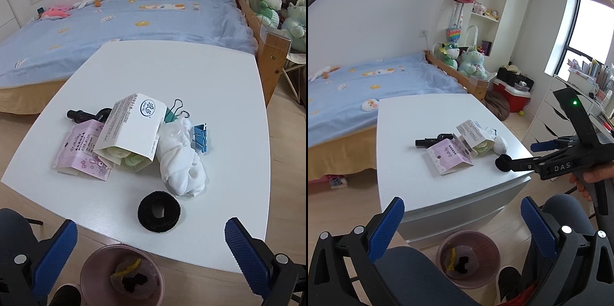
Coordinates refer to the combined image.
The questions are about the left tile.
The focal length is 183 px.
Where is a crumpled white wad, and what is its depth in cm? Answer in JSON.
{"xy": [183, 159], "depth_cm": 14.9}
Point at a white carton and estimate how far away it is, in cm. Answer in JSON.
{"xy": [132, 129], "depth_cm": 15.4}
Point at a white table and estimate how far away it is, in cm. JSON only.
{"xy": [224, 76], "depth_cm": 24.8}
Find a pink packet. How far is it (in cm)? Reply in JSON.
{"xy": [83, 150], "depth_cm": 18.4}
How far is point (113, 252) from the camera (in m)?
0.475
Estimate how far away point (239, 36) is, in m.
0.350
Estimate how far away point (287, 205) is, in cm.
58.3
